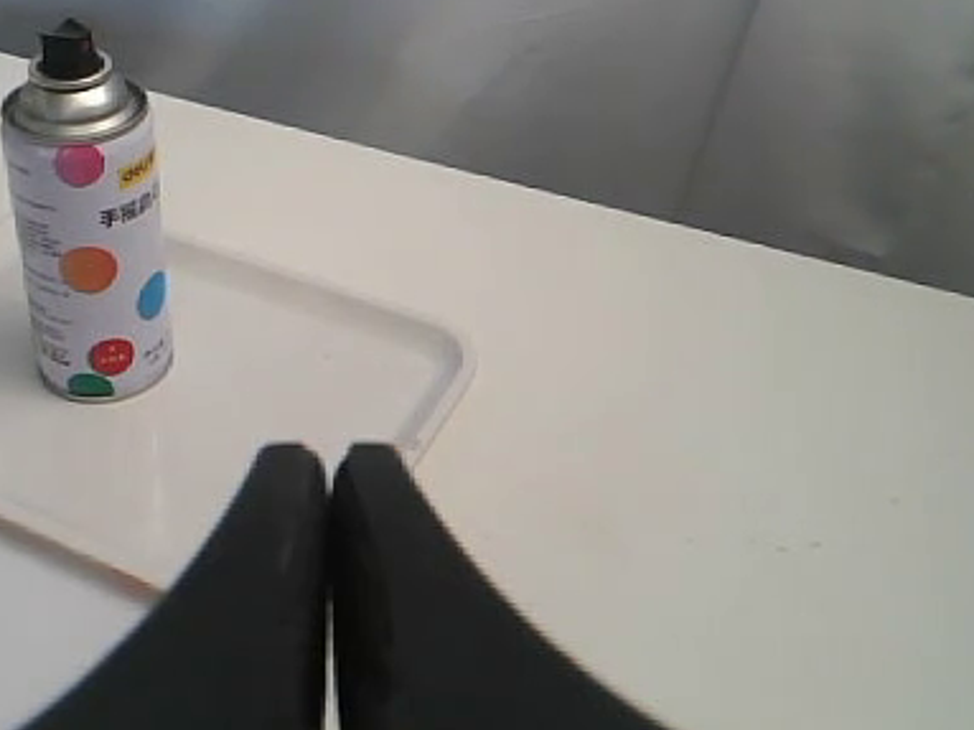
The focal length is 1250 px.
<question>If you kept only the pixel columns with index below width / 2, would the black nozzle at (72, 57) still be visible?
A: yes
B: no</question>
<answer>A</answer>
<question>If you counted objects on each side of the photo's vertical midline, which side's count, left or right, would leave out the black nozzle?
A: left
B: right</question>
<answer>B</answer>
